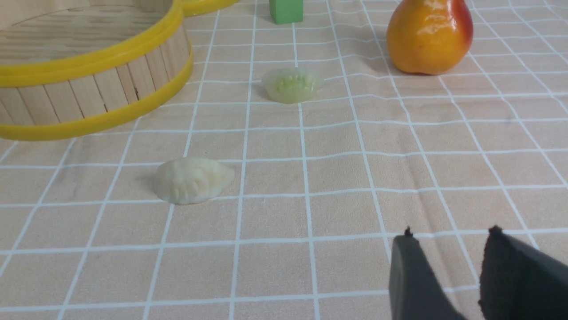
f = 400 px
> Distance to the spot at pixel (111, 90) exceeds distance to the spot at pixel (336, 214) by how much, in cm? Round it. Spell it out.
six centimetres
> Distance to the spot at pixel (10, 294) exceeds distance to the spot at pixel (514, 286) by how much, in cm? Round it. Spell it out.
fifteen centimetres
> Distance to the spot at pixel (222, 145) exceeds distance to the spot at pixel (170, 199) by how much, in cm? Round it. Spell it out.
five centimetres
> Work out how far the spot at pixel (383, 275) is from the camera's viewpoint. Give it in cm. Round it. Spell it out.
twenty-four centimetres
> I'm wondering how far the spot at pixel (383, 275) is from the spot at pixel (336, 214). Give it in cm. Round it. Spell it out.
five centimetres
